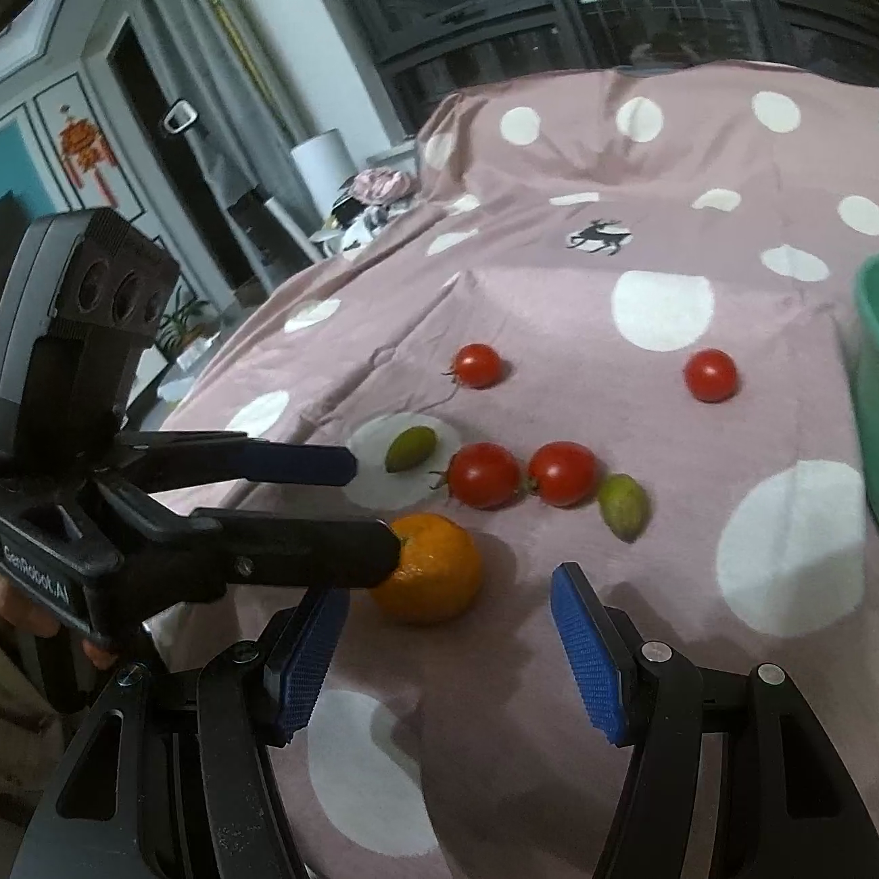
Viewing this image upside down (turned, not mirrored), which side of the tomato @ column 562, row 468 is the green oval fruit @ column 415, row 443 on, right or left?

right

Assuming identical actual sizes, which would cover more pixels: the orange @ column 434, row 584 or the green oval fruit @ column 415, row 443?

the orange

So that the arms' paths don't cross, which object should the right-hand arm in the image handle, the green oval fruit @ column 415, row 443 or the tomato @ column 562, row 468?

the tomato

Suppose both were swapped for identical balls at the same spots. Which ball would appear tinier, the orange @ column 434, row 584 or the green oval fruit @ column 415, row 443?

the green oval fruit

